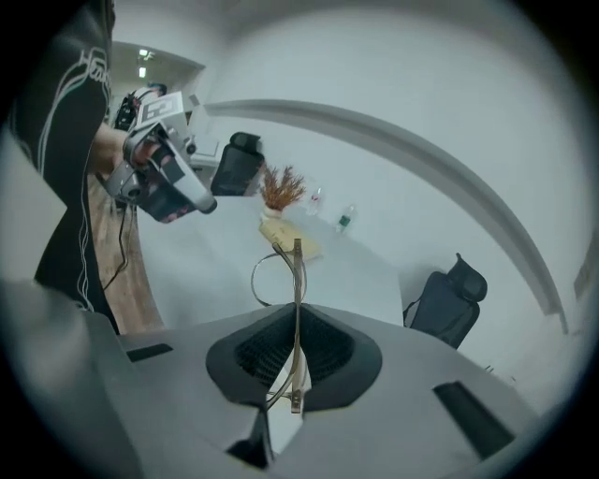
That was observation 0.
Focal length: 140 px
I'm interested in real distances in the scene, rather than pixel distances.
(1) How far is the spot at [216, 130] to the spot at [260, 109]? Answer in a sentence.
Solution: The segment joining the spot at [216, 130] and the spot at [260, 109] has a length of 90.0 cm.
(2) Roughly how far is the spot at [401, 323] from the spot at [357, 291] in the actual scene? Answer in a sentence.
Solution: In the real scene, the spot at [401, 323] and the spot at [357, 291] are separated by 22.0 cm, point to point.
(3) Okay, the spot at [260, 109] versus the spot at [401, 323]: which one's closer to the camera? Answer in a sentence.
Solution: Comparing the spot at [260, 109] with the spot at [401, 323], the nearer to the camera is the spot at [401, 323].
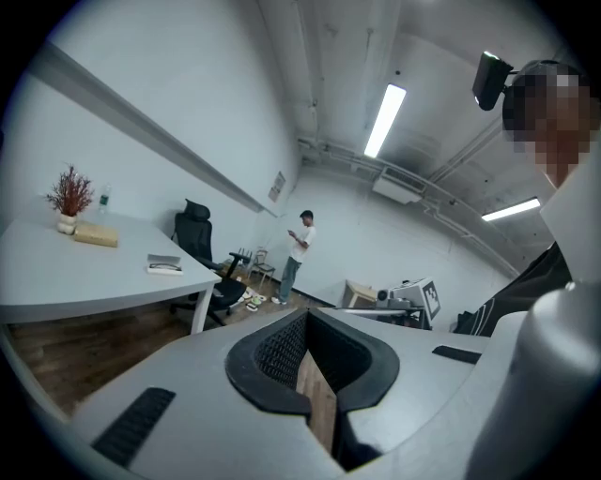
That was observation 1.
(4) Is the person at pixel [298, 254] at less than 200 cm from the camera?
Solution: No.
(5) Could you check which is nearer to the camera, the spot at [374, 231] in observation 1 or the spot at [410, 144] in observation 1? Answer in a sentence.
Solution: Out of the spot at [374, 231] in observation 1 and the spot at [410, 144] in observation 1, closest to the camera is the spot at [410, 144] in observation 1.
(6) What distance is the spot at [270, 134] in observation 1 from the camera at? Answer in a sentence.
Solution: Along the camera's viewing axis, the spot at [270, 134] in observation 1 is 179.7 cm out.
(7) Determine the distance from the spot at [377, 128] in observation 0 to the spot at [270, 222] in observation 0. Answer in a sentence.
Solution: The spot at [377, 128] in observation 0 and the spot at [270, 222] in observation 0 sit about 86.9 cm from each other.
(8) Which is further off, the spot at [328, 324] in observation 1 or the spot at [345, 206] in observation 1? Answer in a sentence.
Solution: Of the spot at [328, 324] in observation 1 and the spot at [345, 206] in observation 1, the one sitting further away is the spot at [345, 206] in observation 1.
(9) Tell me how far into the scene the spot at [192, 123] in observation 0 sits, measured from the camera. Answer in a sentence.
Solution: The camera sees the spot at [192, 123] in observation 0 at a depth of 193.1 cm.
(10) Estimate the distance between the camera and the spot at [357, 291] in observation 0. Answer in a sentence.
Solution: Looking through the camera, the spot at [357, 291] in observation 0 is about 48.0 cm away.
